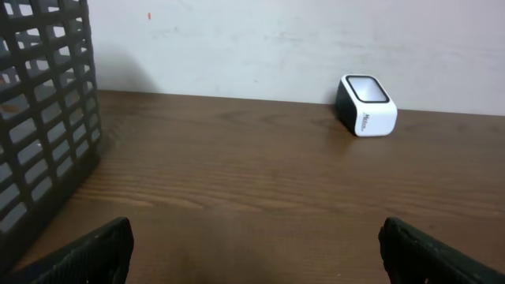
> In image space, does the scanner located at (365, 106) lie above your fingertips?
Yes
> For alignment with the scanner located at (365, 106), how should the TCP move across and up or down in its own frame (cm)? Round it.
Right: 21 centimetres; down: 8 centimetres
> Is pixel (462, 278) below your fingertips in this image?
Yes
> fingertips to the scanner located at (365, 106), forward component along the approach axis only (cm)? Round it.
39 centimetres
